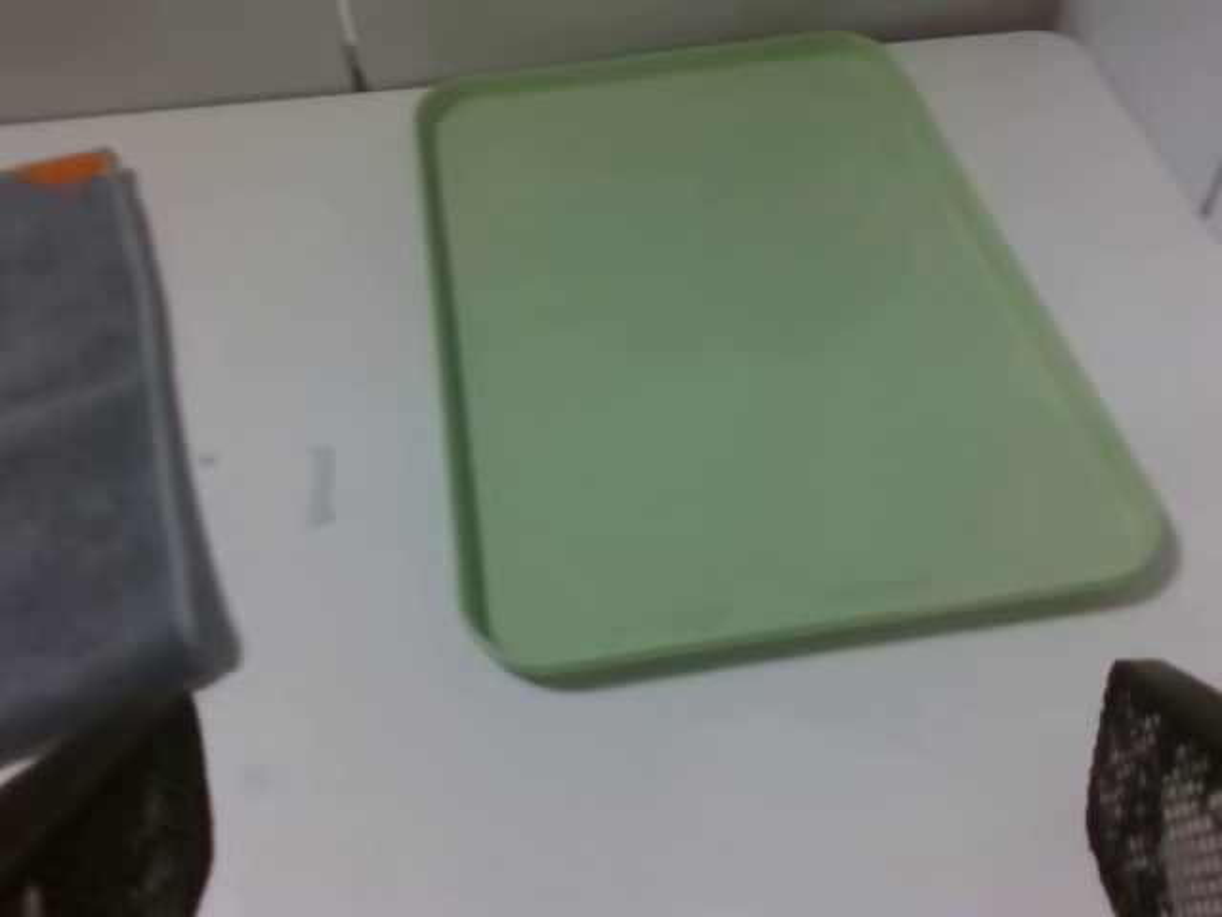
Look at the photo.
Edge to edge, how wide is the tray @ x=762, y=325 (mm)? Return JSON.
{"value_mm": 254}
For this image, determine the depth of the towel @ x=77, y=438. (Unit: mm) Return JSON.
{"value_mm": 470}
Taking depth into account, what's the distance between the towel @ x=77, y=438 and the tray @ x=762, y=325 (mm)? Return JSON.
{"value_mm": 285}
